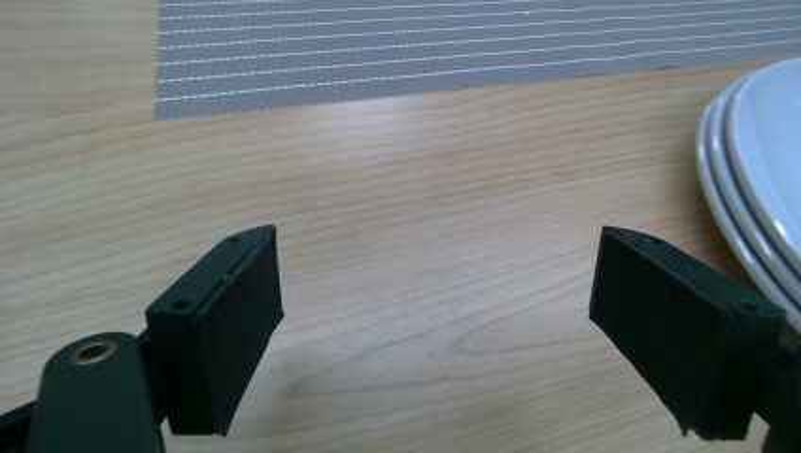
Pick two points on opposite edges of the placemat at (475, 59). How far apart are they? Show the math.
Real span ≈ 32.8 cm
Edges: (157, 59), (737, 59)
Span in pixels = 737 − 157 = 580 px
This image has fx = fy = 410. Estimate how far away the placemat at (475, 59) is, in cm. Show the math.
Distance = focal length × real span ÷ span in pixels = 410 × 32.8 ÷ 580 = 23.2 cm
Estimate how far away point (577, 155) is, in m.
0.19
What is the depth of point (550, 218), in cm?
16.4
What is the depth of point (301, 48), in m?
0.20
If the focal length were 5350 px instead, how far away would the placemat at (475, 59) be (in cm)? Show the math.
Distance = focal length × real span ÷ span in pixels = 5350 × 32.8 ÷ 580 = 302.6 cm
